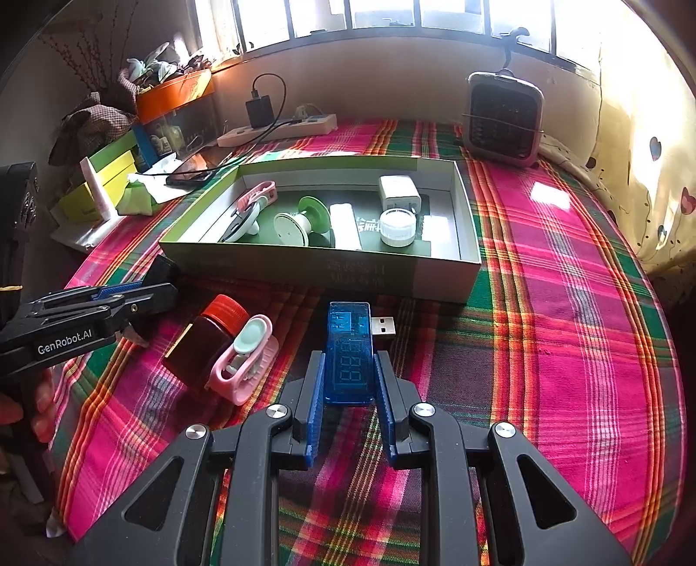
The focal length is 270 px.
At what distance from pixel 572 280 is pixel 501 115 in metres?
0.248

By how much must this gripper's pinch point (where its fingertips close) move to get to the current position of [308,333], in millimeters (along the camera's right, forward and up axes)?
(-24, 30, 12)

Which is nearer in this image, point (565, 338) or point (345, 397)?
point (345, 397)

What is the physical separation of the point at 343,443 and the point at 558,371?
0.132 metres

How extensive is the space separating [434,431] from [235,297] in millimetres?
162

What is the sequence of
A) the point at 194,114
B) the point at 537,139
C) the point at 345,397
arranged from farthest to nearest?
the point at 194,114 > the point at 537,139 > the point at 345,397

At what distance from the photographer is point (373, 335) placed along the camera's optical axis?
0.464 feet

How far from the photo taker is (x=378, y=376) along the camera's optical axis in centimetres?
9.8

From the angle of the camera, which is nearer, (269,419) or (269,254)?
(269,419)

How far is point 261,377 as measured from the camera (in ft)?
0.462

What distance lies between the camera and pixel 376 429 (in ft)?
0.387

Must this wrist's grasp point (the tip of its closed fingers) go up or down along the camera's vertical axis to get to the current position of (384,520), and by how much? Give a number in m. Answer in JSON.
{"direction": "down", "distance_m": 0.066}

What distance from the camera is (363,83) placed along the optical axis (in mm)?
436

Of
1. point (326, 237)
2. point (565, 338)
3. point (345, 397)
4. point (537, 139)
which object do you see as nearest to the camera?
point (345, 397)

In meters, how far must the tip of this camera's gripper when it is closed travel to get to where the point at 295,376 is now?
0.033

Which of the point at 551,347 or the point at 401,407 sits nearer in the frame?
the point at 401,407

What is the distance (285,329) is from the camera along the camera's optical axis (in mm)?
162

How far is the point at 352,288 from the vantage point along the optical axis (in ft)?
0.568

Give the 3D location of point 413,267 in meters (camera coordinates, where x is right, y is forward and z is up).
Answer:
(0.038, 0.146, 0.014)

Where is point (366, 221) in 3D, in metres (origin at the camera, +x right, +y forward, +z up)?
(0.018, 0.224, 0.060)

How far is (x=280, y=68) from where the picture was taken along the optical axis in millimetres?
444

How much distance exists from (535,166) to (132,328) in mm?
526

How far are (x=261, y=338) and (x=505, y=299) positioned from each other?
0.155 metres

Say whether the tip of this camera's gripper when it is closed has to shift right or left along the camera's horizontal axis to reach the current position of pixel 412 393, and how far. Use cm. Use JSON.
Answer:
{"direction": "right", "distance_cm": 2.2}

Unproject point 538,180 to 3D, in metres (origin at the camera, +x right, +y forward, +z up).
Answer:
(0.267, 0.277, 0.155)

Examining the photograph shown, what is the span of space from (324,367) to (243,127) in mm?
600

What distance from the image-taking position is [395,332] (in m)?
0.141
